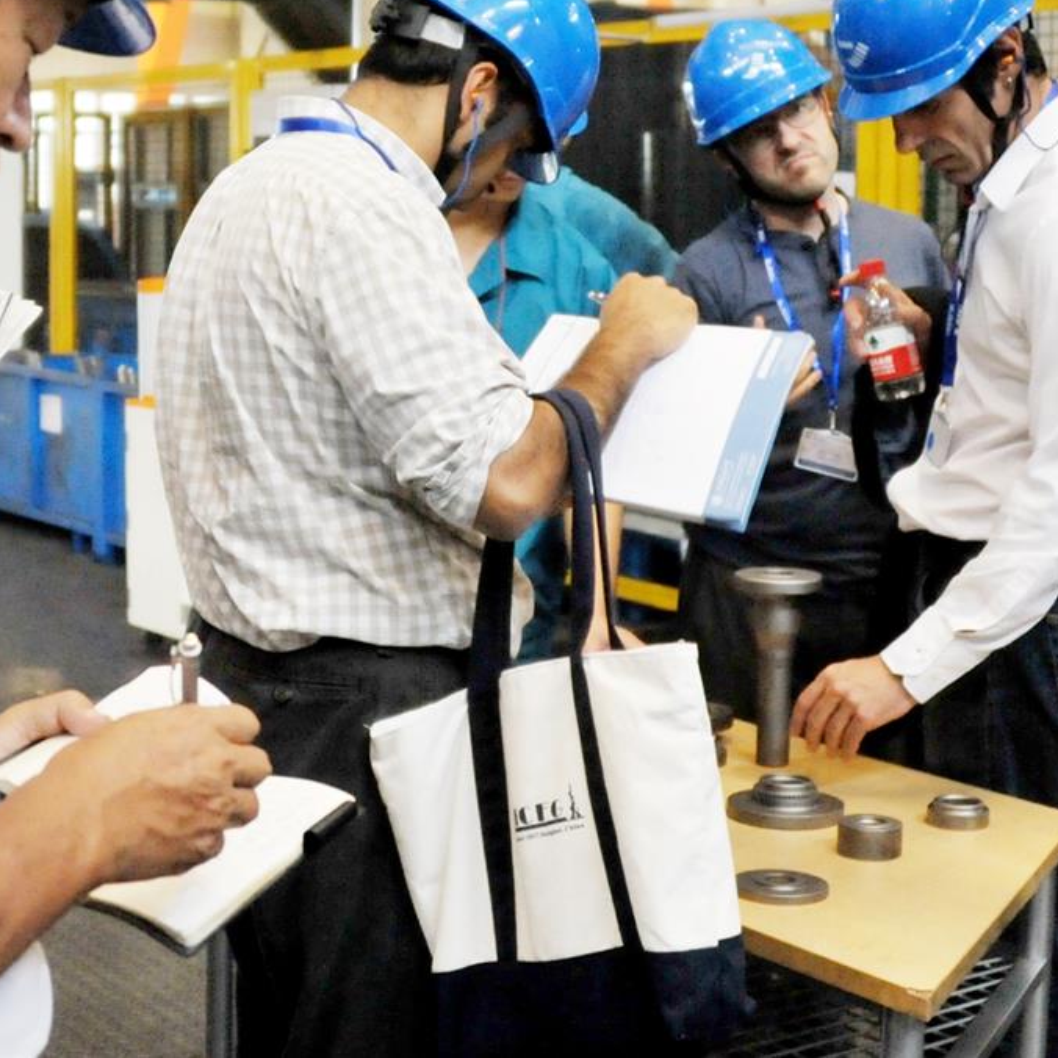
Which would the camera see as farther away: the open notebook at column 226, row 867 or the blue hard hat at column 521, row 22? blue hard hat
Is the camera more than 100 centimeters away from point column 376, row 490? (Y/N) Y
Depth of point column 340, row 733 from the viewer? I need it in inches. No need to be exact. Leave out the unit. 91
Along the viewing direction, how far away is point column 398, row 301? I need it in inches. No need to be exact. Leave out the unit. 89
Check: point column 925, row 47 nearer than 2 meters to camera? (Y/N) N
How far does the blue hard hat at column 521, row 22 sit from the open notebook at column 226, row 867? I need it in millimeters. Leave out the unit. 952
